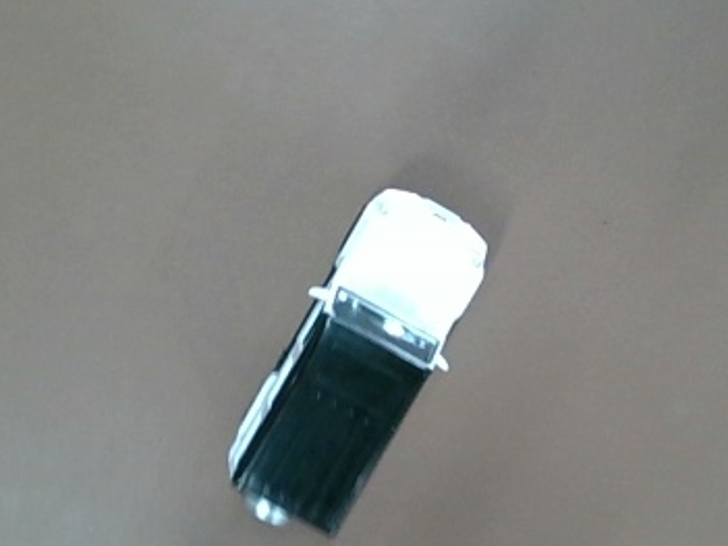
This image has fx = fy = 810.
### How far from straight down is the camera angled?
roughly 7 deg

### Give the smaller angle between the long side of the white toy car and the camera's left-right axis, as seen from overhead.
roughly 57 deg

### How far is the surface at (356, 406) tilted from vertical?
roughly 89 deg

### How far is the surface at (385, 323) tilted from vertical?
roughly 54 deg

